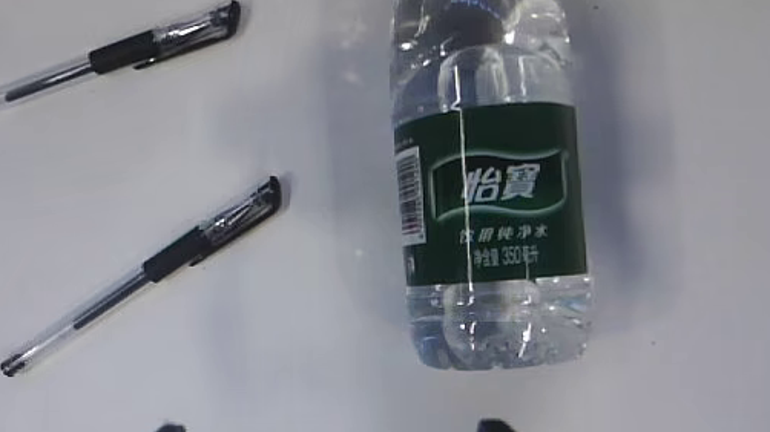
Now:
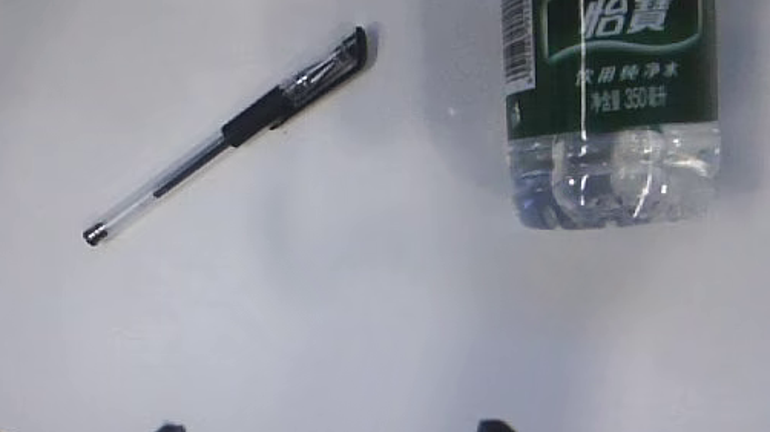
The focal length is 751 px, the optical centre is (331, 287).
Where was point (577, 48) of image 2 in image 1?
[461, 210]
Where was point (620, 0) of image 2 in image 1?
[494, 172]
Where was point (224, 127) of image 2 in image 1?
[145, 263]
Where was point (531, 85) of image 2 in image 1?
[423, 239]
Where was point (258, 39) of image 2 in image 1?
[179, 183]
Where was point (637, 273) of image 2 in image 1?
[531, 405]
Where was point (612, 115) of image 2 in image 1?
[492, 270]
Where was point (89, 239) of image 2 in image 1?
[6, 371]
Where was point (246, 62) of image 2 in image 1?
[167, 203]
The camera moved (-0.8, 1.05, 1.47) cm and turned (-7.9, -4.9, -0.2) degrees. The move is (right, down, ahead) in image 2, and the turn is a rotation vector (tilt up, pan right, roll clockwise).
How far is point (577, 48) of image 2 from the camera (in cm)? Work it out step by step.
Same point in image 1: (461, 210)
Lens distortion: small
Without the rotation = (461, 210) rotated by (7.9, 4.9, 0.2) degrees = (533, 101)
Shift in y = 101 - 48 = 53 px
Pixels from centre = 101 - 287 = -186 px
Depth = (focal length * move down - pixels from centre * move ahead) / shift = (751 * 1.05 - (-186) * 1.47) / 53 = (788.55 - (-273.42)) / 53 = 1061.97 / 53 = 20.0 cm
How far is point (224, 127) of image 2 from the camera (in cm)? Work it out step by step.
Same point in image 1: (145, 263)
Lens distortion: small
Without the rotation = (145, 263) rotated by (7.9, 4.9, 0.2) degrees = (210, 159)
Shift in y = 159 - 127 = 32 px
Pixels from centre = 159 - 287 = -128 px
Depth = (focal length * move down - pixels from centre * move ahead) / shift = (751 * 1.05 - (-128) * 1.47) / 32 = (788.55 - (-188.16)) / 32 = 976.71 / 32 = 30.5 cm
